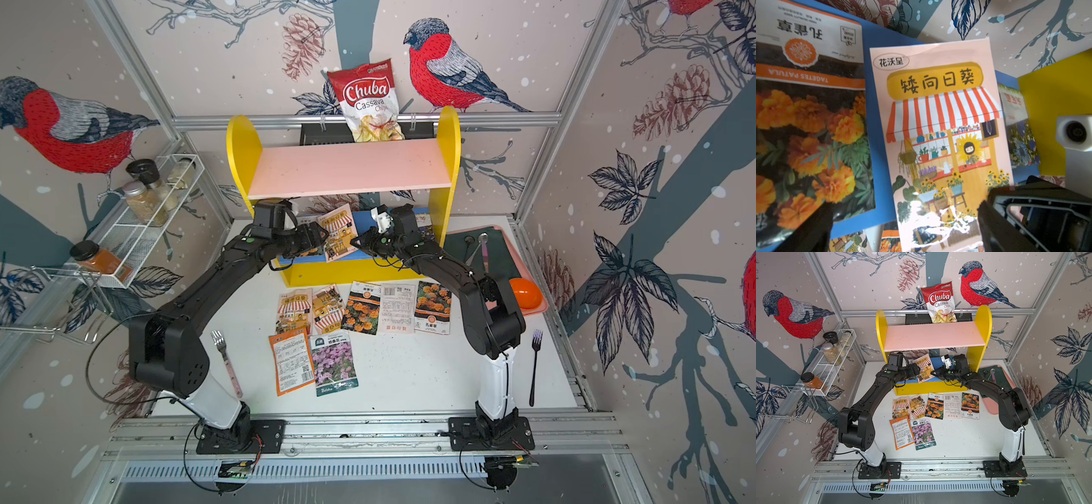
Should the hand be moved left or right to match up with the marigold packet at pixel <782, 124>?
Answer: Horizontally, the marigold packet at pixel <782, 124> is offset from the gripper to the left.
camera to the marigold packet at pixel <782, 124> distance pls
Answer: In camera coordinates, the marigold packet at pixel <782, 124> has a depth of 4.8 inches.
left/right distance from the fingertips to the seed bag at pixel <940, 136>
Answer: I need to move sideways to line up with the seed bag at pixel <940, 136>, and the move is 1.2 inches to the right.
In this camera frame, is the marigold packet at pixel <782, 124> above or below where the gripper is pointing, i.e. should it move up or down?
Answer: For the jaws to point directly at the marigold packet at pixel <782, 124>, the camera frame direction is up.
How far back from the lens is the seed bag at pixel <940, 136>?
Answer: The seed bag at pixel <940, 136> sits 5.6 inches from the camera.
